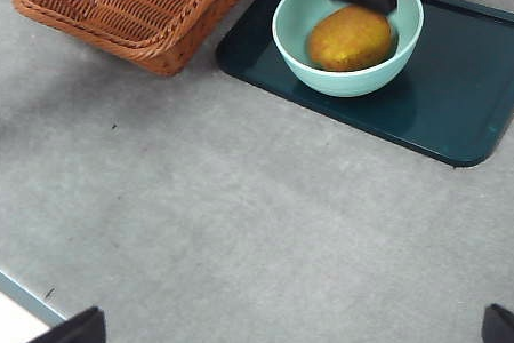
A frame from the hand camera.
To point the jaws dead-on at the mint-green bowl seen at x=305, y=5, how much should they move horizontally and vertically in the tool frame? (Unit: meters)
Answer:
0.01 to the right; 0.07 up
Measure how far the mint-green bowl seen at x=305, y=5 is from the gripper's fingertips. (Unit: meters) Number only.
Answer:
0.38
